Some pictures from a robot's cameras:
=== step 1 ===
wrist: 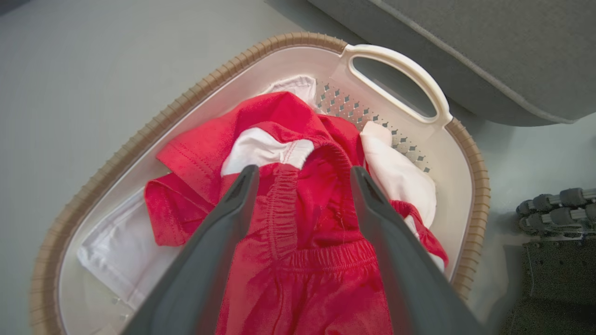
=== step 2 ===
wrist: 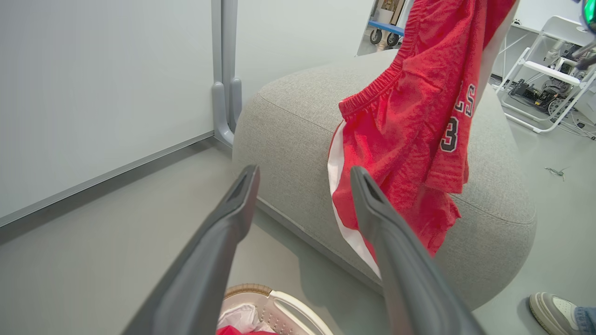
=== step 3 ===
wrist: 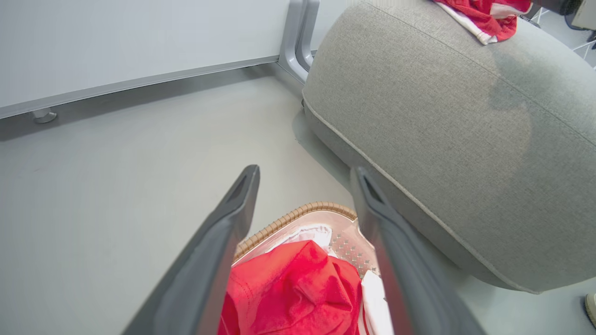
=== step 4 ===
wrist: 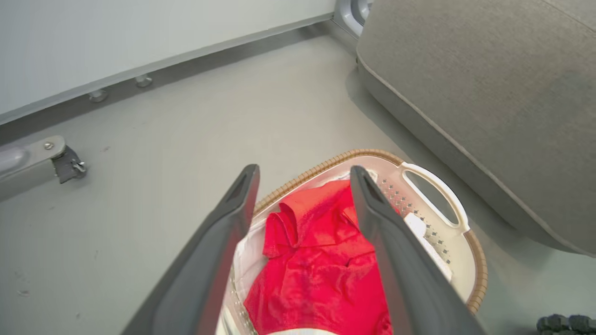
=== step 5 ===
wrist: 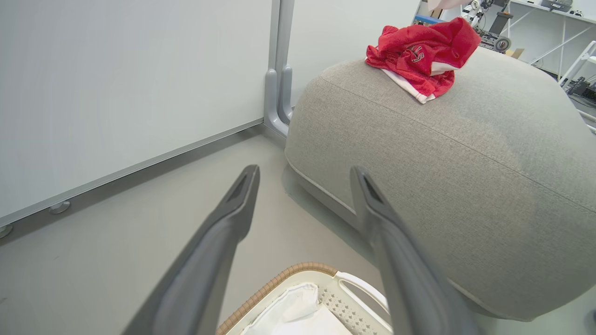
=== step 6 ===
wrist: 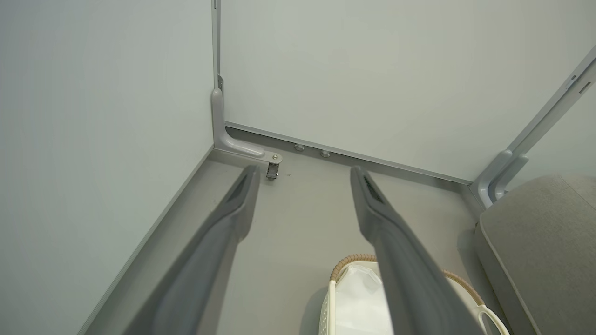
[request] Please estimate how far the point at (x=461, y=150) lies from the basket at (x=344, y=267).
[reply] about 57.2cm
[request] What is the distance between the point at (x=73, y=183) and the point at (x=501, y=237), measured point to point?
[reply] about 77.3cm
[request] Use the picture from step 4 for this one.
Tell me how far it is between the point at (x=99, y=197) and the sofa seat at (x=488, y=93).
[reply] about 62.3cm
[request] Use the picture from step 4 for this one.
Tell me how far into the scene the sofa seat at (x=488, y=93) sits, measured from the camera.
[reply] about 30.1cm
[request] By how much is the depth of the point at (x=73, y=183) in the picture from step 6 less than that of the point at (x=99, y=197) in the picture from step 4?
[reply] 14.0cm
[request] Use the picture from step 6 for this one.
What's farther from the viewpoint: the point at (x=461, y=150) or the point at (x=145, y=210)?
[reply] the point at (x=461, y=150)
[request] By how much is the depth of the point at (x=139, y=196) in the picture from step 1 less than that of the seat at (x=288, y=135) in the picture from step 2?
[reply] 22.8cm
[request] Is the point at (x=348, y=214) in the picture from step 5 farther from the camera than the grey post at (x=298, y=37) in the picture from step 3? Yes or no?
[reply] no
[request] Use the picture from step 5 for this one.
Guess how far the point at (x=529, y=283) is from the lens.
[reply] about 27.9cm
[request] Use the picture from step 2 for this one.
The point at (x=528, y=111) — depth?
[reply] about 191.6cm
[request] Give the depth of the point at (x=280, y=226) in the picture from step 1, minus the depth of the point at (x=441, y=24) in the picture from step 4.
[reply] -17.7cm
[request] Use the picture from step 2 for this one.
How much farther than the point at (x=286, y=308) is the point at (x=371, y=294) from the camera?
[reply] about 15.3cm
